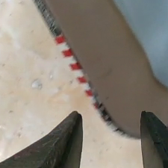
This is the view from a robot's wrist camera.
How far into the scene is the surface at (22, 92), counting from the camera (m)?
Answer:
Maybe 0.235 m.
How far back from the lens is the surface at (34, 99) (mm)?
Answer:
Depth: 232 mm.
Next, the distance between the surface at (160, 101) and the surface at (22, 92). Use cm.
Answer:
~11.1 cm
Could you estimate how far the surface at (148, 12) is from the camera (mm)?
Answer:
Maybe 169 mm.
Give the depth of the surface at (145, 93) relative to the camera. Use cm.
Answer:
Somewhere near 17.4 cm.
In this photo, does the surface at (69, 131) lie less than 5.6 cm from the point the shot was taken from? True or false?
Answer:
false
